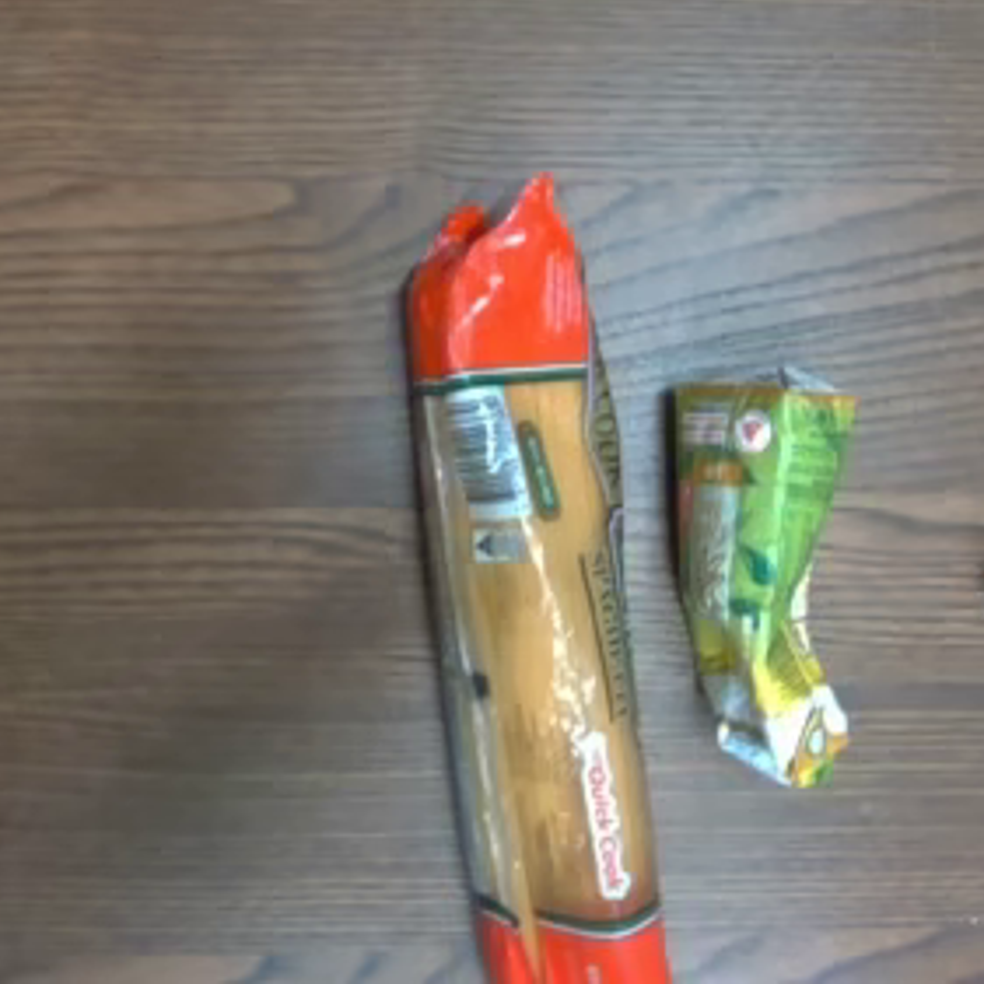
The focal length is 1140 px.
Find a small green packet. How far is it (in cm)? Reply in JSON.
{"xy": [765, 428], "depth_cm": 37.8}
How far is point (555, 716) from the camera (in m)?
0.38
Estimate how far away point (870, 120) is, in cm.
44.9
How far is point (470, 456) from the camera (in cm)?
37.6
